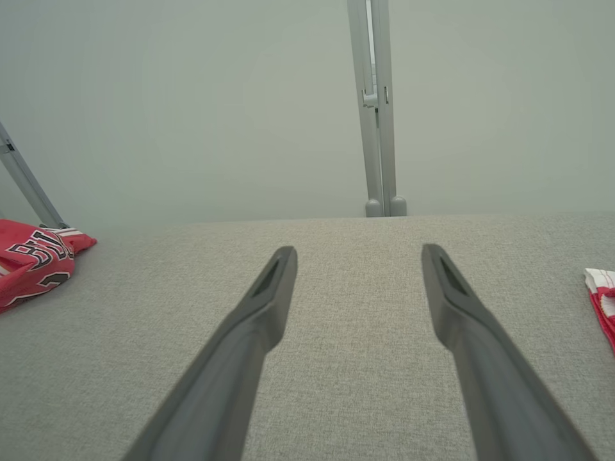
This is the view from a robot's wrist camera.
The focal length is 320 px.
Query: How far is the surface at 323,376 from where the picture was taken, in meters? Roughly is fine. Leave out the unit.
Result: 0.24
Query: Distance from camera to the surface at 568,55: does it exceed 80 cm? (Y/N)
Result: N
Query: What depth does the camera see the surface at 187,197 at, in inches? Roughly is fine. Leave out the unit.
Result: 34
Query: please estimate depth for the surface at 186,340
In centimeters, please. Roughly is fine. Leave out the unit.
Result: 31
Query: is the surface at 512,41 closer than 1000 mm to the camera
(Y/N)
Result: Y
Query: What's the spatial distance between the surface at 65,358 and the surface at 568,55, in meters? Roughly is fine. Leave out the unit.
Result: 0.86
